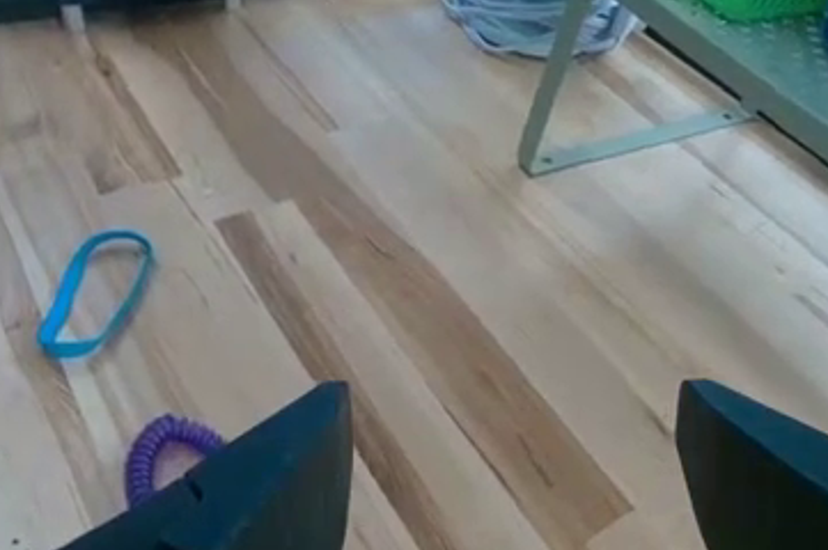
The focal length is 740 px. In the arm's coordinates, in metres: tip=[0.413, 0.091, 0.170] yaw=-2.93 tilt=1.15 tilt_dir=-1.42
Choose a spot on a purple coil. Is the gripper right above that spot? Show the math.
Purple coil: at (173, 429)
Going straight down, the gripper lands: below the image
Offset right in the image ≈ -0.102 m
Offset up in the image ≈ 0.098 m
Image right, in the arm's axes = (cos(yaw), sin(yaw)) = (cos(-2.93), sin(-2.93)) = (-0.978, -0.210)
Image up, in the arm's axes = (-sin(yaw), cos(yaw)) = (0.210, -0.978)
Move = offset right × image right + offset up × image up = -0.102 × (-0.978, -0.210) + 0.098 × (0.210, -0.978) = (0.120, -0.074) m
Target = tip + move = (0.413, 0.091) + (0.120, -0.074) = (0.533, 0.017) m
Distance to move = √(0.120² + (-0.074)²) = 0.141 m
Lined up (within 0.02 m)? 0.141 ≥ 0.02, so no
